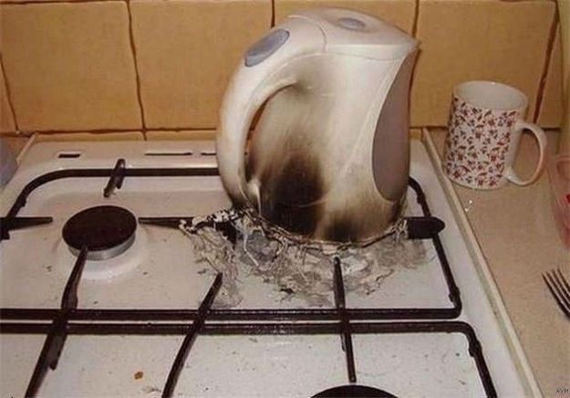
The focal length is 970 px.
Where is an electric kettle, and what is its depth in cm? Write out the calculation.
Position in the image: (320, 127)
Edge pixels: (307, 238), (336, 8)
Size in the image = √((336 - 307)² + (238 - 8)²) = 232 px
True size ≈ 20.7 cm
Distance = focal length × true size / size in the image = 970 × 20.7 / 232 = 86.5 cm
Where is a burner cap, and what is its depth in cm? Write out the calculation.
Position in the image: (100, 232)
Edge pixels: (63, 236), (136, 227)
Size in the image = √((136 - 63)² + (236 - 227)²) = 74 px
True size ≈ 7.2 cm
Distance = focal length × true size / size in the image = 970 × 7.2 / 74 = 94.4 cm
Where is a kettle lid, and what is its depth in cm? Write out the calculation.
Position in the image: (359, 34)
Edge pixels: (289, 15), (413, 50)
Size in the image = √((413 - 289)² + (50 - 15)²) = 129 px
True size ≈ 11.3 cm
Distance = focal length × true size / size in the image = 970 × 11.3 / 129 = 85.0 cm
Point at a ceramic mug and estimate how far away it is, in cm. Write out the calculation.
Position in the image: (487, 135)
Edge pixels: (485, 188), (490, 81)
Size in the image = √((490 - 485)² + (188 - 81)²) = 107 px
True size ≈ 10.9 cm
Distance = focal length × true size / size in the image = 970 × 10.9 / 107 = 98.8 cm
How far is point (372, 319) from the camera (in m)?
0.872
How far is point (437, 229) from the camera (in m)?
0.964
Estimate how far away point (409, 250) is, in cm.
97.3
